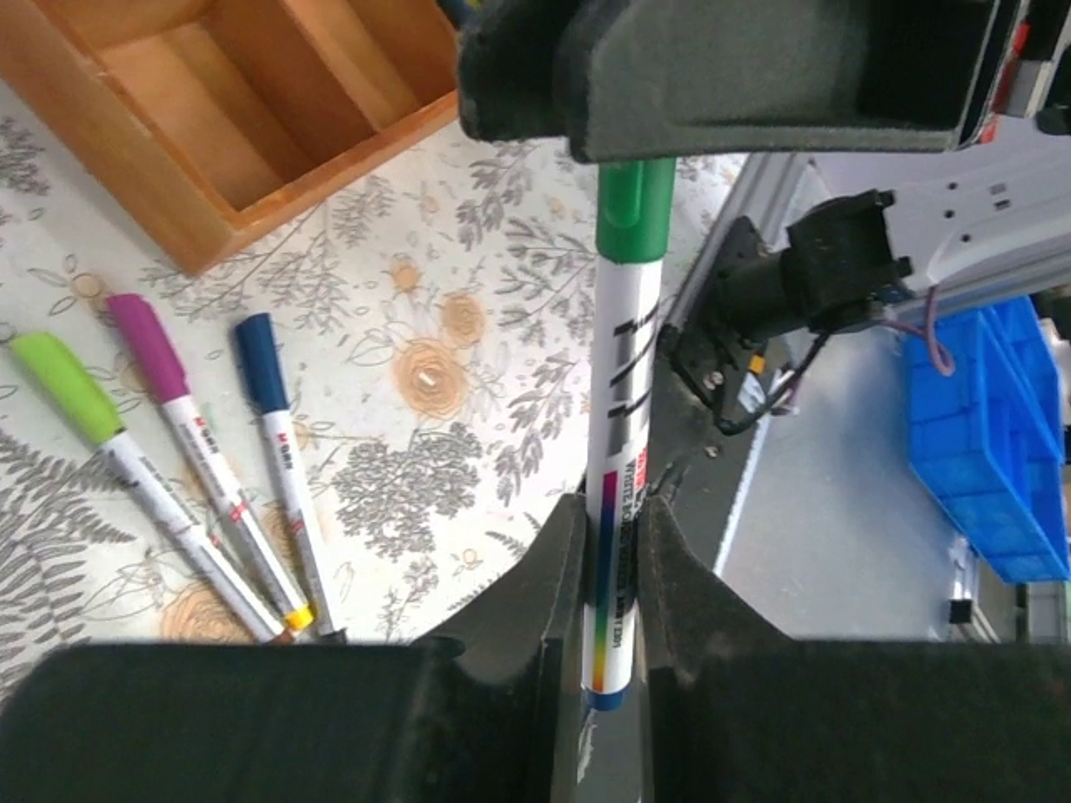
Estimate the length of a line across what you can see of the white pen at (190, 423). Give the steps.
Actual size ≈ 14.1 cm
Endpoints: (122, 294), (298, 629)
Apparent size = sqrt((298 - 122)^2 + (629 - 294)^2) = 378 px
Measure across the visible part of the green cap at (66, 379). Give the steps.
Actual size ≈ 4.1 cm
Endpoints: (29, 335), (112, 435)
Apparent size = sqrt((112 - 29)^2 + (435 - 335)^2) = 130 px
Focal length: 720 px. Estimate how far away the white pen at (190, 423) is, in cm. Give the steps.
Depth = focal length * actual size / apparent size = 720 * 14.1 / 378 = 26.9 cm
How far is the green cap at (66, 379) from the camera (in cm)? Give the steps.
Depth = focal length * actual size / apparent size = 720 * 4.1 / 130 = 22.7 cm
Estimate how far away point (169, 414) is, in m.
0.27
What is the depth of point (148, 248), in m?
0.28
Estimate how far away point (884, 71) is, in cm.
12.0
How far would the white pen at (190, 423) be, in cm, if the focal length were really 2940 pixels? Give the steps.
Depth = focal length * actual size / apparent size = 2940 * 14.1 / 378 = 109.7 cm
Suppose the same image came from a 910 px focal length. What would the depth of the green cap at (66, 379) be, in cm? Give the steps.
Depth = focal length * actual size / apparent size = 910 * 4.1 / 130 = 28.7 cm
